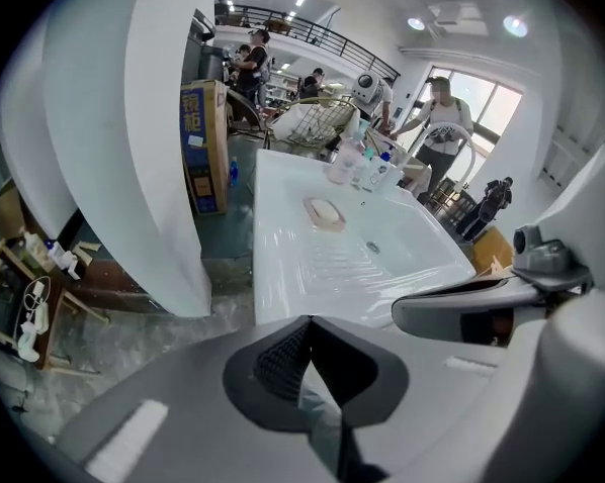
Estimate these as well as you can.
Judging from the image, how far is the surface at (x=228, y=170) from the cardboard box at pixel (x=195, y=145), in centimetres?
about 59.2 cm
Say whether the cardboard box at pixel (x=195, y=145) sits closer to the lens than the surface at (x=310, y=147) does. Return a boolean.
true
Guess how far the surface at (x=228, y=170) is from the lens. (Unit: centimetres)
about 109.1 cm
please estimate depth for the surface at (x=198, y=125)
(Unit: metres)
about 0.476 m
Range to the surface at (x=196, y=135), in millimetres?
about 503 mm
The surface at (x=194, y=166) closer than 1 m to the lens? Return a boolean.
true
